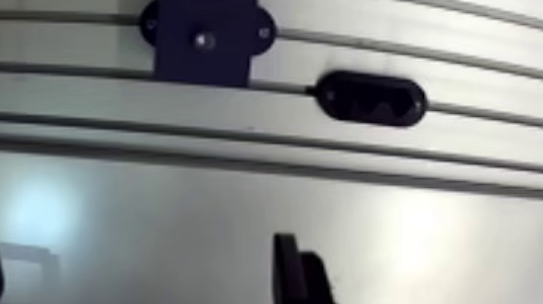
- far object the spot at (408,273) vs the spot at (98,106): spot at (408,273)
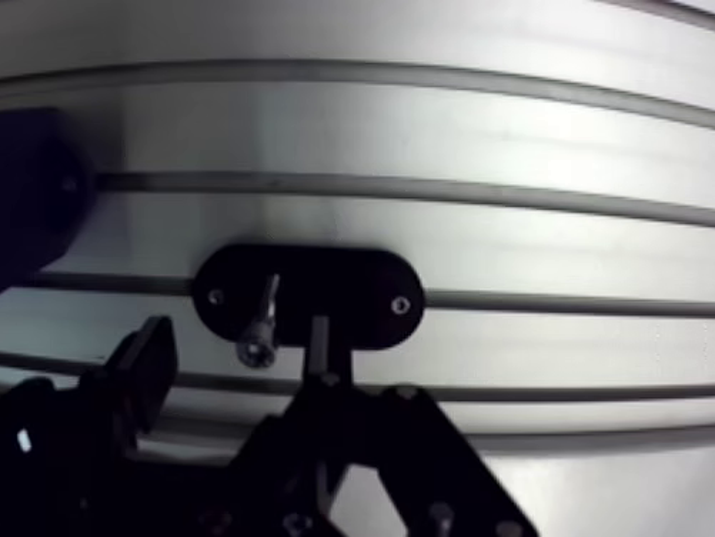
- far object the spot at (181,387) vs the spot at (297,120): spot at (181,387)
